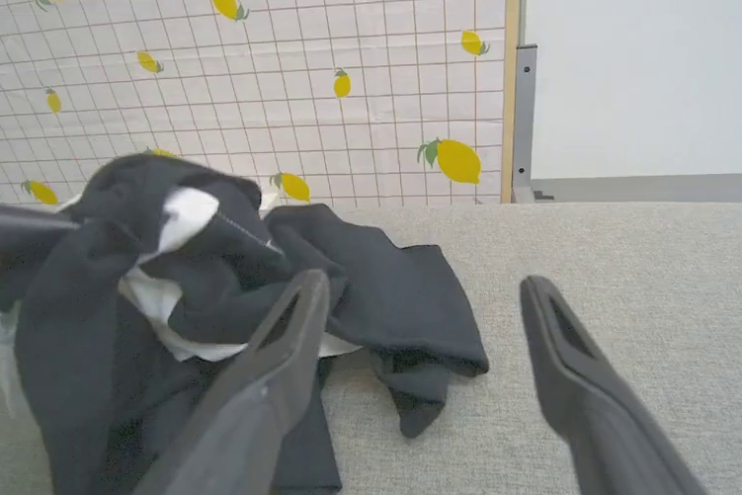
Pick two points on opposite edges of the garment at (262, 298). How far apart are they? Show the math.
Physical span: about 23.0 cm
Endpoints: (19, 374), (431, 246)
Apparent span = sqrt((431 - 19)^2 + (374 - 246)^2) = 431 px
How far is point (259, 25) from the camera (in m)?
0.850
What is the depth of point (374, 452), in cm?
22.7
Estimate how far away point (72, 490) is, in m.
0.192
